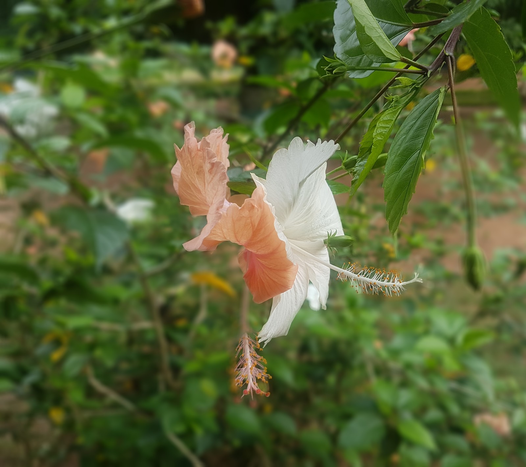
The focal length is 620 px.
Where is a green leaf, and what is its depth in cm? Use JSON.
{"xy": [409, 157], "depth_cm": 33.0}
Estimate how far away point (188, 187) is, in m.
0.342
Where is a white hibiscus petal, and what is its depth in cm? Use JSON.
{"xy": [294, 173], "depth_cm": 34.7}
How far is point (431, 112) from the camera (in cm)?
33.0
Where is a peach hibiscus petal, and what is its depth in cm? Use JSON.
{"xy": [256, 246], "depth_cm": 33.1}
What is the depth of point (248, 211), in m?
0.319
